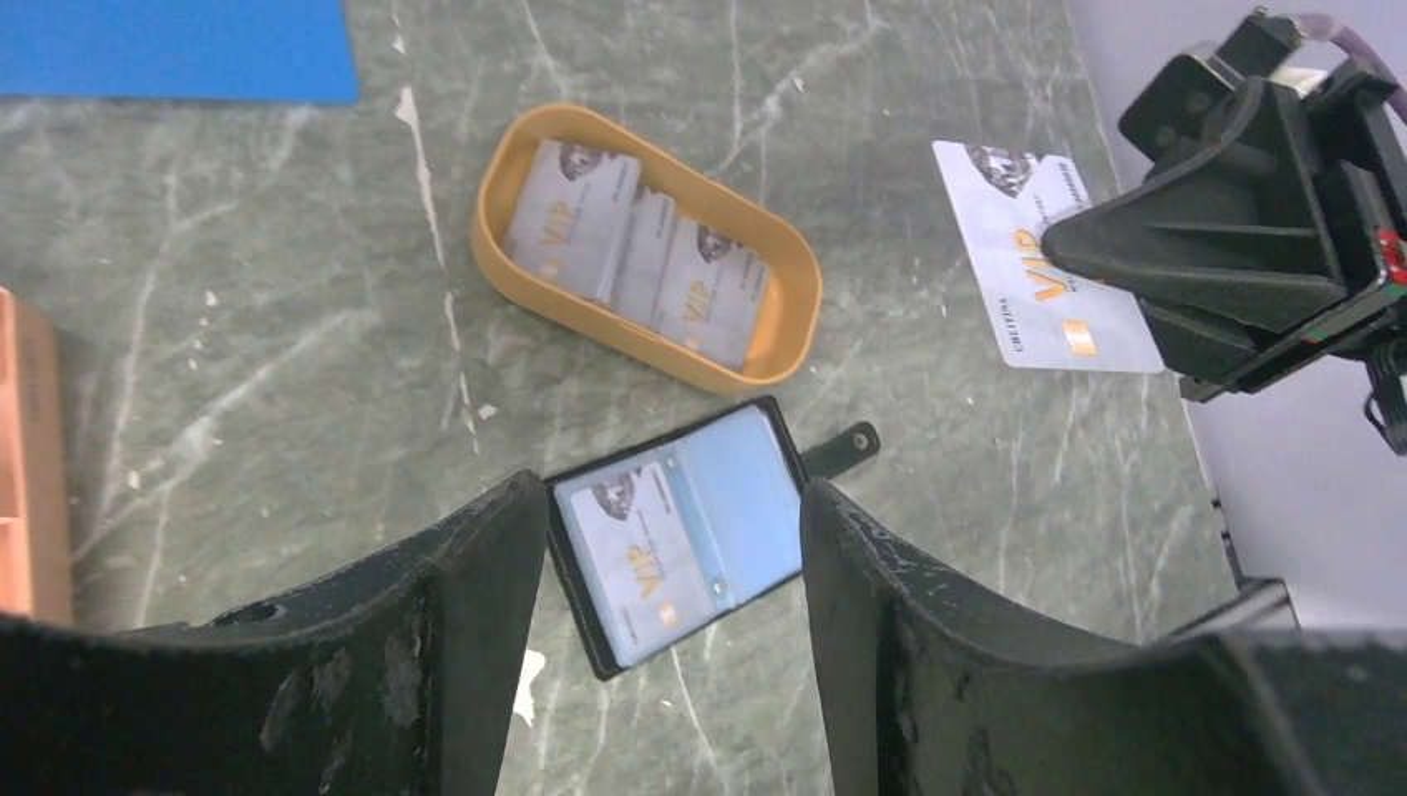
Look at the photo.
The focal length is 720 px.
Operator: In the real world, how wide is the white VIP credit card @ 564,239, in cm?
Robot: 5.7 cm
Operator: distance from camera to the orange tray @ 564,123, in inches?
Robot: 14.5 in
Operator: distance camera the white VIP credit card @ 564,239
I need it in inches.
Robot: 14.5 in
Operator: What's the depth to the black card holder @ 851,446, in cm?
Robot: 45.1 cm
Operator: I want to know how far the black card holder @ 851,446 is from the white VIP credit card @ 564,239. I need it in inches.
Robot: 8.5 in
